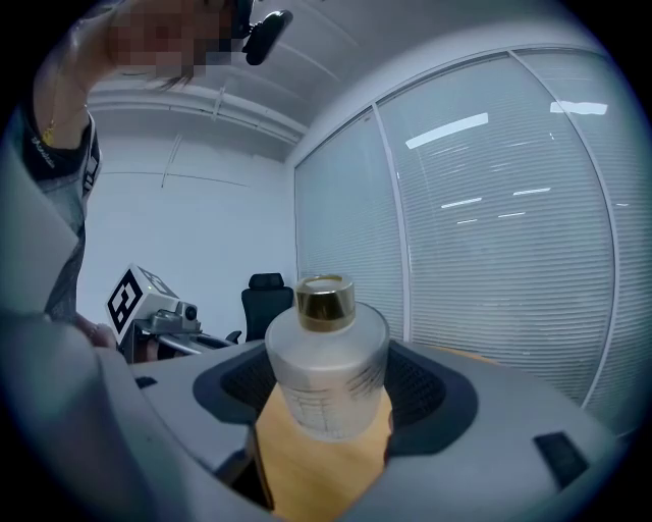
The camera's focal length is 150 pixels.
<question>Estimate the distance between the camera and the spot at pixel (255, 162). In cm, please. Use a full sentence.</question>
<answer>The depth of the spot at pixel (255, 162) is 155.7 cm.</answer>
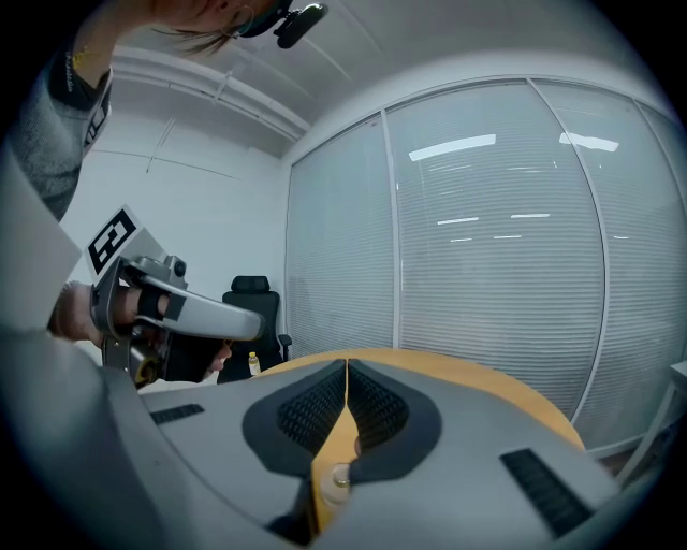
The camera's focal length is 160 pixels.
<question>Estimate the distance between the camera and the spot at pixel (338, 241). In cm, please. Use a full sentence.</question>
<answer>The depth of the spot at pixel (338, 241) is 111.4 cm.</answer>
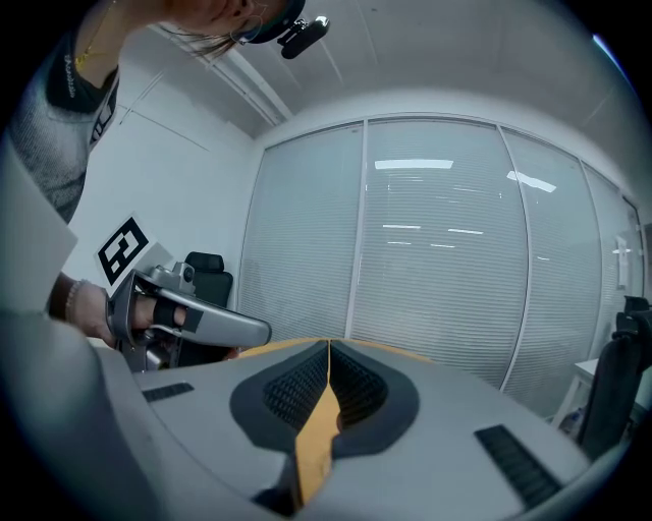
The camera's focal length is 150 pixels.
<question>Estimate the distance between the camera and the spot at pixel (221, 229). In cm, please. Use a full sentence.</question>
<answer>The depth of the spot at pixel (221, 229) is 128.7 cm.</answer>
